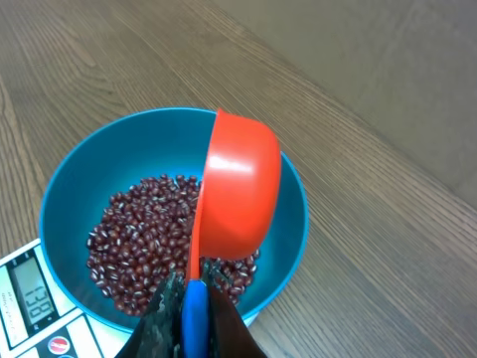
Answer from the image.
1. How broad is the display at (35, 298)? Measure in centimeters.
2.1cm.
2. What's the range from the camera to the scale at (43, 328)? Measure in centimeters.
23.5cm.
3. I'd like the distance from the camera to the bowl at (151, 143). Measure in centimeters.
27.1cm.
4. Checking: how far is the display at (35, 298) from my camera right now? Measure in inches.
9.8in.
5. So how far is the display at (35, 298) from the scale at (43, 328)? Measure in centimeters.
2.5cm.
